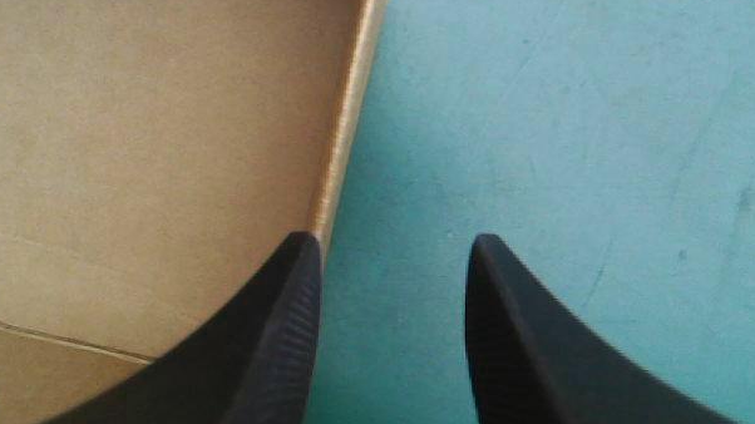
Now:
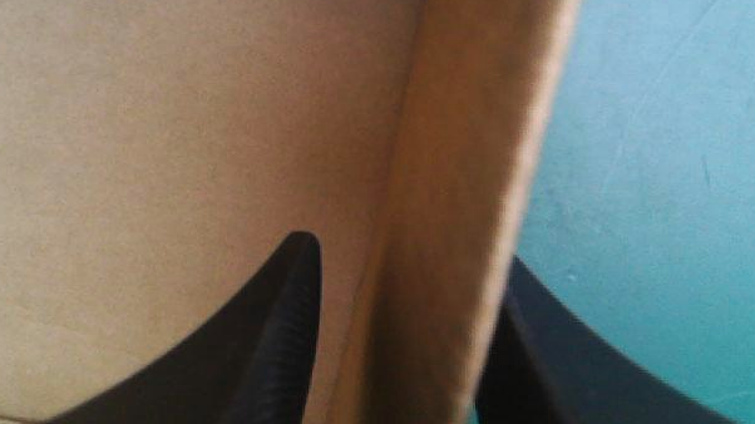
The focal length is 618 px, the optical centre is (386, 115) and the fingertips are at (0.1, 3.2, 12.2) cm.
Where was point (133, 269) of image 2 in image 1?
[154, 222]
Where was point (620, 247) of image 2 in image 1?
[480, 215]
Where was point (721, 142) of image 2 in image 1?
[540, 146]
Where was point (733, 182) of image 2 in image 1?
[549, 172]
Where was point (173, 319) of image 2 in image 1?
[178, 260]
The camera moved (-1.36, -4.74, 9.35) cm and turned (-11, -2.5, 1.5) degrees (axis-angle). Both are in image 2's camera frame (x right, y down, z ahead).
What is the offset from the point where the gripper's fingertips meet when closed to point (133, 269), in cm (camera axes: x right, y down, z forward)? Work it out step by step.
In image 1: (154, 222)
Lens distortion: small
With the camera's turn undone = (154, 222) rotated by (11, 2.5, -1.5) degrees = (189, 107)
Parallax in y = 107 − 269 = -162 px
Pixels from centre = 107 − 115 = -8 px
Depth = (focal length × move down − pixels from centre × move ahead) ÷ parallax = (618 × (-4.74) − (-8) × 9.35) ÷ (-162) = (-2929.32 − (-74.8)) ÷ (-162) = -2854.52 ÷ (-162) = 17.6 cm
Right of the camera = (x − centre x) × depth ÷ focal length = (133 − 386) × 17.6 ÷ 618 = -7.2 cm
Down from the camera = (y − centre y) × depth ÷ focal length = (269 − 115) × 17.6 ÷ 618 = 4.4 cm
From the fingertips = (right, down, depth) − fingertips = (-7.2, 4.4, 17.6) − (0.1, 3.2, 12.2) = (-7.3, 1.2, 5.4) cm
If I closed now, would that point be between the fingertips? no
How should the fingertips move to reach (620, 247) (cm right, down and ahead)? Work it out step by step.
In image 1: (480, 215)
Lens distortion: small
With the camera's turn undone = (480, 215) rotated by (11, 2.5, -1.5) degrees = (508, 93)
Parallax in y = 93 − 247 = -154 px
Pixels from centre = 93 − 115 = -22 px
Depth = (focal length × move down − pixels from centre × move ahead) ÷ parallax = (618 × (-4.74) − (-22) × 9.35) ÷ (-154) = (-2929.32 − (-205.7)) ÷ (-154) = -2723.62 ÷ (-154) = 17.7 cm
Right of the camera = (x − centre x) × depth ÷ focal length = (620 − 386) × 17.7 ÷ 618 = 6.7 cm
Down from the camera = (y − centre y) × depth ÷ focal length = (247 − 115) × 17.7 ÷ 618 = 3.8 cm
From the fingertips = (right, down, depth) − fingertips = (6.7, 3.8, 17.7) − (0.1, 3.2, 12.2) = (6.6, 0.6, 5.5) cm
If I closed now, would that point be between the fingertips? no
